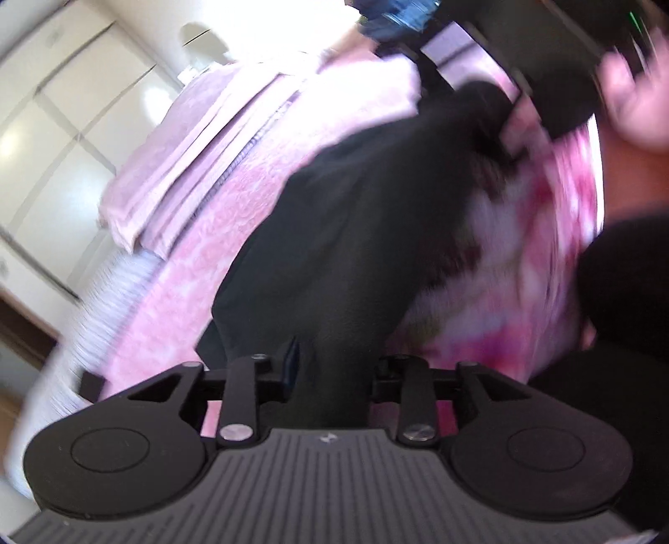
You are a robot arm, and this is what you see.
1. Report the depth value at the surface at (68, 242). Report lengths in millimetres. Leave out the unit.
1560
2. Tell me the distance from the camera to the surface at (552, 230). Report lengths in millimetres. Leave out the unit.
181
3. Quick one: how much further out is the surface at (289, 209) than the surface at (544, 268) (millimetres)? Leave out the unit.
116
4. Estimate the distance from the camera to the surface at (296, 123). Report lengths in millimetres. Leave out the unit.
735
5. What's the depth of the surface at (255, 32) in this frame (millimetres)? Leave out the unit.
1360
6. What is the true 3D distance from the surface at (544, 268) to the surface at (289, 209) (millimetres)? Leave out the unit.
223
7. Estimate how far from the lens the surface at (189, 62) is. Report lengths in millimetres. Leave out the unit.
1726
